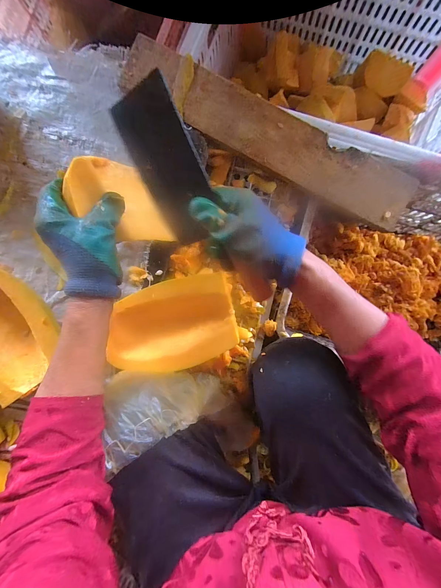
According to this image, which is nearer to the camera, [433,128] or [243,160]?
[243,160]

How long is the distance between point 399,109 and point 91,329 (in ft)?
2.473

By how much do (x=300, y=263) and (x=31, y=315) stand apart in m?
0.391

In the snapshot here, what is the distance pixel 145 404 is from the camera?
0.283 m

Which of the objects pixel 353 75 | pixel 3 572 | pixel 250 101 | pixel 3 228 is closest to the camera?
pixel 3 572

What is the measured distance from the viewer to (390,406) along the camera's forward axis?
0.236m

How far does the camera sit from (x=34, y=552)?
176 millimetres

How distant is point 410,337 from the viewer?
0.228 m

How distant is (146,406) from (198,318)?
153 mm

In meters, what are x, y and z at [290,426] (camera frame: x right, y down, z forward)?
(0.081, 0.154, 0.273)

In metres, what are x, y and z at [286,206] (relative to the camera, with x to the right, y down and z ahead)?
(0.117, -0.155, 0.417)

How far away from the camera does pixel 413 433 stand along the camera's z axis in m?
0.215

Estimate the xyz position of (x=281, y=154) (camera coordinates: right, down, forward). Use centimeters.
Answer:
(10.4, -23.7, 39.8)

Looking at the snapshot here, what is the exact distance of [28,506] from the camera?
0.660 feet

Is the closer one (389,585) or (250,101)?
(389,585)

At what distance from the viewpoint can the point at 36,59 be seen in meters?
0.436

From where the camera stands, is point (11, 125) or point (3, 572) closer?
point (3, 572)

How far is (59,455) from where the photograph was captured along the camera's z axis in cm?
22.3

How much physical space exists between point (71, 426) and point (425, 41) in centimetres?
93.3

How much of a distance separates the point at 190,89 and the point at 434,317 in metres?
0.791

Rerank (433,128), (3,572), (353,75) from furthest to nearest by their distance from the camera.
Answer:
(353,75), (433,128), (3,572)

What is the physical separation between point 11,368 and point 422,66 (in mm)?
1036

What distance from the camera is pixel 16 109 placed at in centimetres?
42.8
